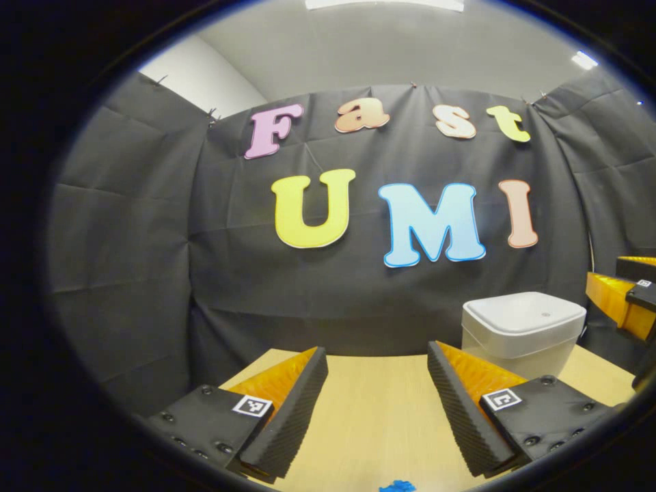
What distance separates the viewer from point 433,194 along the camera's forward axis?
696 millimetres

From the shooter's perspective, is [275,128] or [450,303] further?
[275,128]

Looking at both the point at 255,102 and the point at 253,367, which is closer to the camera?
the point at 253,367

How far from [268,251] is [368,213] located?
0.427 meters

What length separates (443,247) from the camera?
68.1 centimetres

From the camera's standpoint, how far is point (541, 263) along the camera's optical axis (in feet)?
1.854

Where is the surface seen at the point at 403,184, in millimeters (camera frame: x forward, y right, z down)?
(732, 267, -260)

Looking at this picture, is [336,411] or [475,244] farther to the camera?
[475,244]

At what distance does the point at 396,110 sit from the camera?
76.6 centimetres

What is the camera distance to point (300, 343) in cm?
82.4

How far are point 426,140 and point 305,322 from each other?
0.954m

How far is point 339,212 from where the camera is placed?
2.627 ft

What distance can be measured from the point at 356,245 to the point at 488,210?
0.529 metres

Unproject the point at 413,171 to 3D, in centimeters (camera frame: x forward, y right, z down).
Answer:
(72.5, 30.7, -32.2)

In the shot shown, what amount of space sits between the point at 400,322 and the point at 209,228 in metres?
0.964

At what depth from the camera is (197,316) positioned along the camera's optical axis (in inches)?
37.29

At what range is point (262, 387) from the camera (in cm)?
8.8
